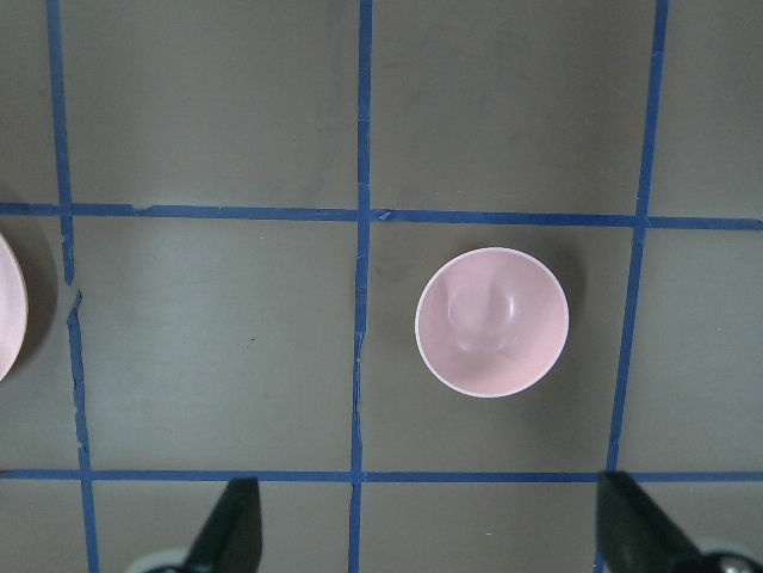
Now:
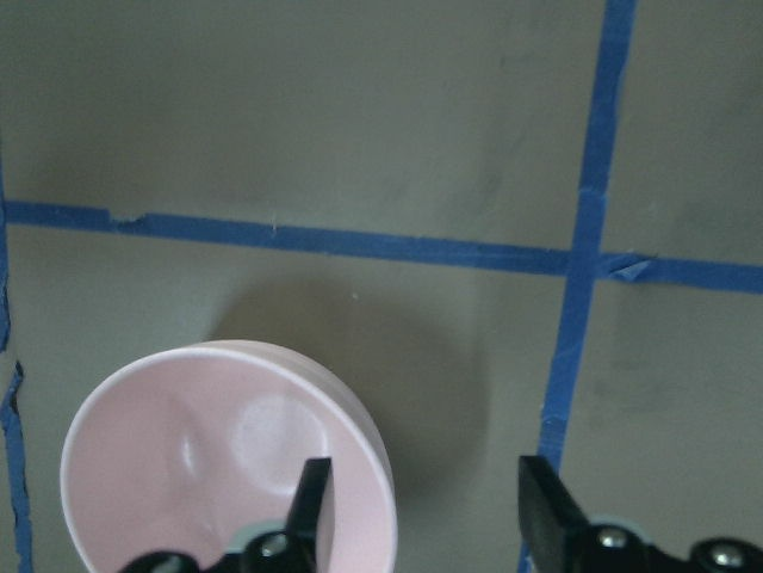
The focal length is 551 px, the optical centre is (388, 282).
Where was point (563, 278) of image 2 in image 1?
[356, 222]
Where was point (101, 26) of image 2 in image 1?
[127, 115]
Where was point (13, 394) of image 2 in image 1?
[76, 308]
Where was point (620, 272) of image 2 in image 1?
[379, 218]
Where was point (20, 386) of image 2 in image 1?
[80, 303]
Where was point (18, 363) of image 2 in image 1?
[79, 290]
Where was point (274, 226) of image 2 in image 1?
[220, 207]
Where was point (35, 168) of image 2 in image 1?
[90, 185]
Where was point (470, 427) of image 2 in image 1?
[322, 297]
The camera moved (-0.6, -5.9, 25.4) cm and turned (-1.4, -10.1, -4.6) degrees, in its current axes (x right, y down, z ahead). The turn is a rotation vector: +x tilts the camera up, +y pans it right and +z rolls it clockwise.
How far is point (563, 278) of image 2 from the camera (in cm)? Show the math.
Match in image 1: (356, 222)
Lens distortion: small
With the camera's turn undone = (356, 222) rotated by (1.4, 10.1, 4.6) degrees = (459, 209)
Disparity in x = 459 - 563 = -104 px
Pixels from centre = 459 - 388 = 71 px
Depth = (focal length * move right - pixels from centre * move ahead) / disparity = (551 * (-0.6) - 71 * 25.4) / (-104) = (-330.6 - 1803.4) / (-104) = -2134 / (-104) = 20.5 cm
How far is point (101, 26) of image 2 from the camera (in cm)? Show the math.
Match in image 1: (127, 115)
Lens distortion: small
With the camera's turn undone = (127, 115) rotated by (1.4, 10.1, 4.6) degrees = (250, 95)
Disparity in x = 250 - 101 = 149 px
Pixels from centre = 250 - 388 = -138 px
Depth = (focal length * move right - pixels from centre * move ahead) / disparity = (551 * (-0.6) - (-138) * 25.4) / 149 = (-330.6 - (-3505.2)) / 149 = 3174.6 / 149 = 21.3 cm
